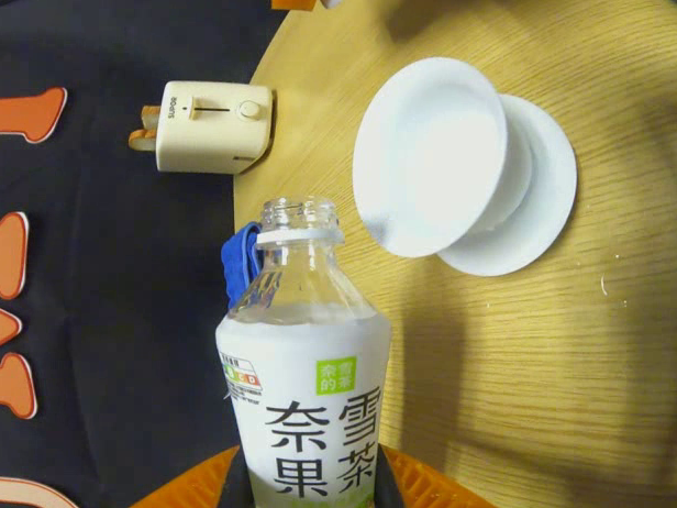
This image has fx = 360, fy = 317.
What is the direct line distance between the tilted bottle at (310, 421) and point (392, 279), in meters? Straight line: 0.142m.
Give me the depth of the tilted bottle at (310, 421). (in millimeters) Approximately 93mm.
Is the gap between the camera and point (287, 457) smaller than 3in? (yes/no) No.
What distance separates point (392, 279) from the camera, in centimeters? The camera is 22.3cm from point (392, 279).
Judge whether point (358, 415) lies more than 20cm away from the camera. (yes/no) No.
